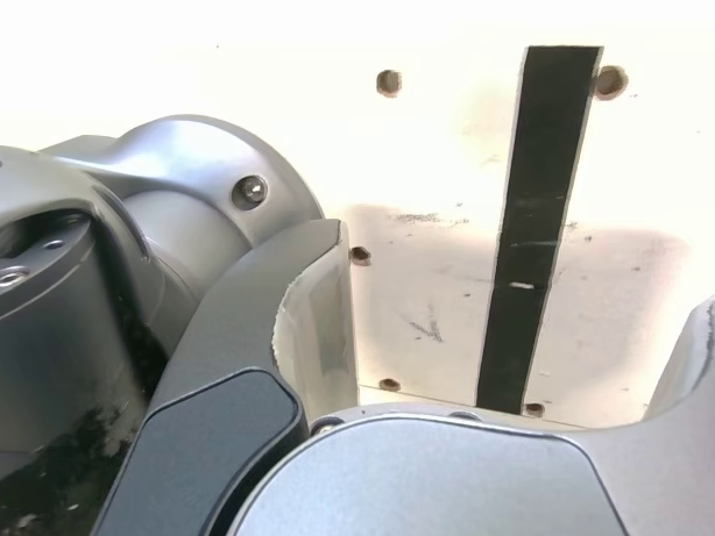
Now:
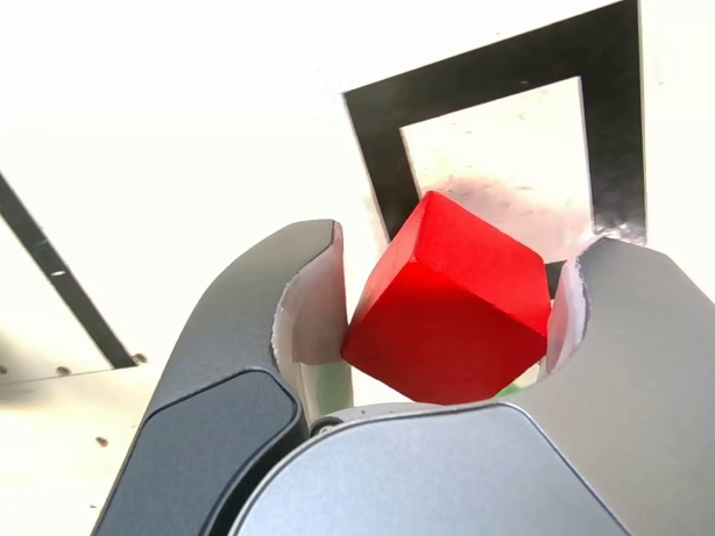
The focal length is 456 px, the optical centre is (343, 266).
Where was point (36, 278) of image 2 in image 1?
[480, 277]
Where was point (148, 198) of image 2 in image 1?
out of view
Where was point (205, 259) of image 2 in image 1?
out of view
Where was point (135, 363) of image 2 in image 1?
[521, 408]
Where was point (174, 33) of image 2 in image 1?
out of view
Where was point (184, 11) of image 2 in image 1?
out of view
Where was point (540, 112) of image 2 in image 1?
out of view
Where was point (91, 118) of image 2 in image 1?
out of view
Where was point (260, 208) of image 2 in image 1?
out of view
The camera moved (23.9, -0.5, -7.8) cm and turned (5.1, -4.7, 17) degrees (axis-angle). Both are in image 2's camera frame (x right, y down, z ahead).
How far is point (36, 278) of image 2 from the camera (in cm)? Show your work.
Same point in image 1: (480, 277)
Lens distortion: small
Corrected for the turn = (480, 277) rotated by (-5.1, 4.7, -17) degrees = (525, 271)
Disparity in x = 525 - 36 = 489 px
Pixels from centre = 525 - 343 = 182 px
Depth = (focal length * move right - pixels from centre * move ahead) / disparity = (456 * 23.9 - 182 * (-7.8)) / 489 = (10898.4 - (-1419.6)) / 489 = 12318 / 489 = 25.2 cm
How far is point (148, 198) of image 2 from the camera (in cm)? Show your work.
Same point in image 1: out of view, so can't triangulate
Estimated depth ~ 20.8 cm
